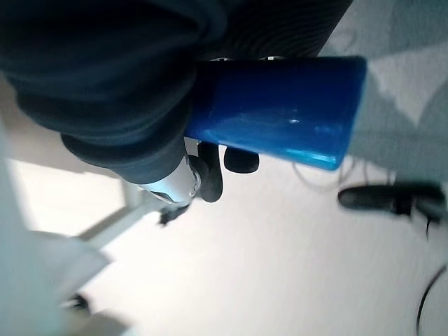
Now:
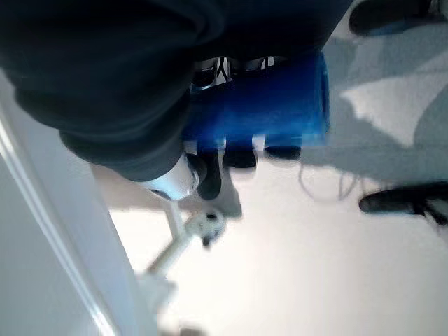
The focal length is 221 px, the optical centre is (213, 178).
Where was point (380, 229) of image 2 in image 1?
[355, 225]
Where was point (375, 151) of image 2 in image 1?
[368, 136]
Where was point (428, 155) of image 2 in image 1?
[424, 148]
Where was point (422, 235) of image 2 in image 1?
[397, 237]
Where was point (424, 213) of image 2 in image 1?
[410, 213]
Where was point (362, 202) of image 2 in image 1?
[342, 194]
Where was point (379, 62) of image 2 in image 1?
[393, 28]
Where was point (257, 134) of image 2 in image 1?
moved
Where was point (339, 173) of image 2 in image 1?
hidden
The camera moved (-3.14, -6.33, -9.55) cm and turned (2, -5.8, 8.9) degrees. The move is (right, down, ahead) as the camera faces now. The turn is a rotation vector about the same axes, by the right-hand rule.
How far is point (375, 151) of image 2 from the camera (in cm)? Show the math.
Same point in image 1: (368, 136)
Lens distortion: small
With the camera's turn undone = (368, 136) rotated by (-2, 5.8, -8.9) degrees = (394, 114)
Parallax in y = 114 - 151 = -37 px
Pixels from centre = 114 - 178 = -64 px
Depth = (focal length * move down - pixels from centre * move ahead) / parallax = (221 * (-6.33) - (-64) * (-9.55)) / (-37) = (-1398.93 - 611.2) / (-37) = -2010.13 / (-37) = 54.3 cm
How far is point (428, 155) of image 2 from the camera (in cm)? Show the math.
Same point in image 1: (424, 148)
Lens distortion: small
With the camera's turn undone = (424, 148) rotated by (-2, 5.8, -8.9) degrees = (462, 116)
Parallax in y = 116 - 155 = -39 px
Pixels from centre = 116 - 178 = -62 px
Depth = (focal length * move down - pixels from centre * move ahead) / parallax = (221 * (-6.33) - (-62) * (-9.55)) / (-39) = (-1398.93 - 592.1) / (-39) = -1991.03 / (-39) = 51.1 cm
